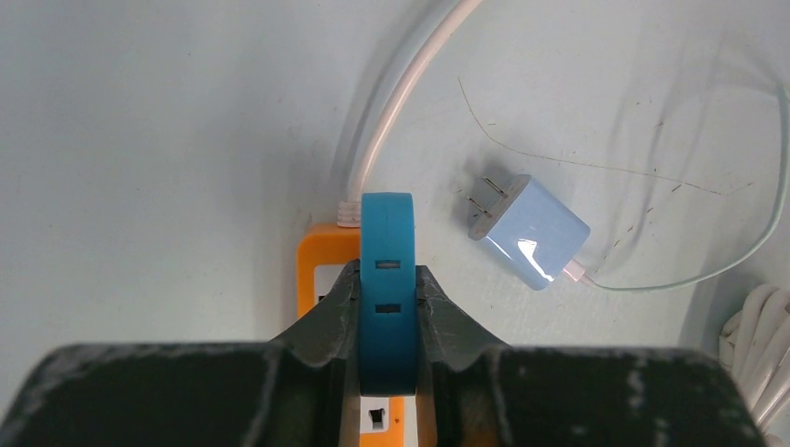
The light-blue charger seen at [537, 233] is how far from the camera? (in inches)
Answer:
8
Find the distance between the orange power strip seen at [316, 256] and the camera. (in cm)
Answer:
17
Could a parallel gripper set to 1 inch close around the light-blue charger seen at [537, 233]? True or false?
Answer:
False.
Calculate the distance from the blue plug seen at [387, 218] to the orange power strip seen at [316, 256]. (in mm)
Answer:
59
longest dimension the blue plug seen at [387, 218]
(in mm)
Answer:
58
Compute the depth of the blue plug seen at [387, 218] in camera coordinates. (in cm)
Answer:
12
